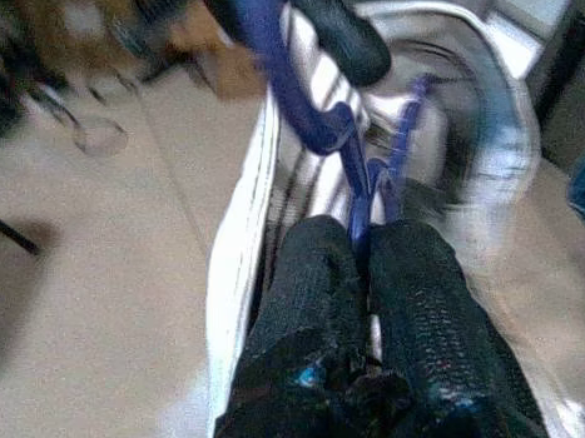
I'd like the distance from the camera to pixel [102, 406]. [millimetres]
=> Roughly 862 millimetres
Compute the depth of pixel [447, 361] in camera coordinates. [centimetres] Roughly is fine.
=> Roughly 6 centimetres
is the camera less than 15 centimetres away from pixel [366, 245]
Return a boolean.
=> True
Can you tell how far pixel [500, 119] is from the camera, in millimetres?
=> Roughly 193 millimetres
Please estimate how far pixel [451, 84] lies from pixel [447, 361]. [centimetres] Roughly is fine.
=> Roughly 16 centimetres
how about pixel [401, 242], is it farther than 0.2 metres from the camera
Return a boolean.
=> False
